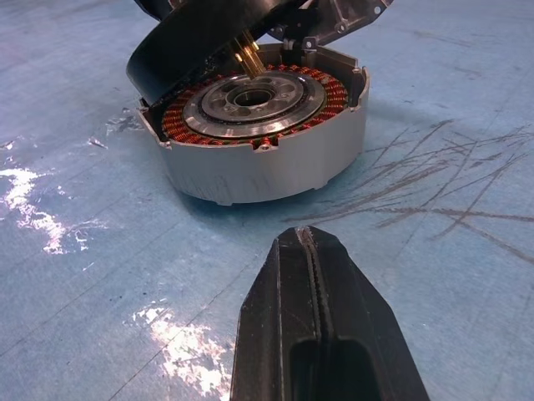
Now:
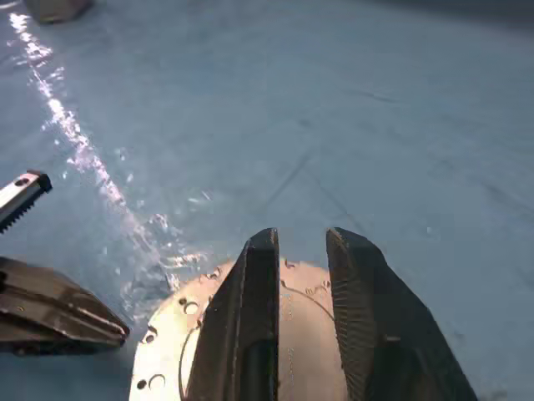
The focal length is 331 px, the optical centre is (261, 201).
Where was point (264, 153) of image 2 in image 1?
hidden
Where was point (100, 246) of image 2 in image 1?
[47, 109]
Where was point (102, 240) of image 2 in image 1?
[48, 105]
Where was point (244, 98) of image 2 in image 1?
hidden
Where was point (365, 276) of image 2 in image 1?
on the gripper
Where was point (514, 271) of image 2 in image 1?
[430, 60]
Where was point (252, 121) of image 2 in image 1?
hidden
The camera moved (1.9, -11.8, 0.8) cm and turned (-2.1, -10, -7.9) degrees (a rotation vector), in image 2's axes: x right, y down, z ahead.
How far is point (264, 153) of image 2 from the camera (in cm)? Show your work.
In image 1: hidden, so can't triangulate
Estimated depth: about 28.1 cm
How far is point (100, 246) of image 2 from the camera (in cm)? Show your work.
In image 1: (47, 109)
Lens distortion: small
Corrected for the turn = (47, 109) rotated by (2.1, 10, 7.9) degrees = (133, 82)
Disparity in y = 82 - 246 = -164 px
Pixels from centre = 82 - 201 = -119 px
Depth = (focal length * move down - pixels from centre * move ahead) / disparity = (331 * (-11.8) - (-119) * 0.8) / (-164) = (-3905.8 - (-95.2)) / (-164) = -3810.6 / (-164) = 23.2 cm
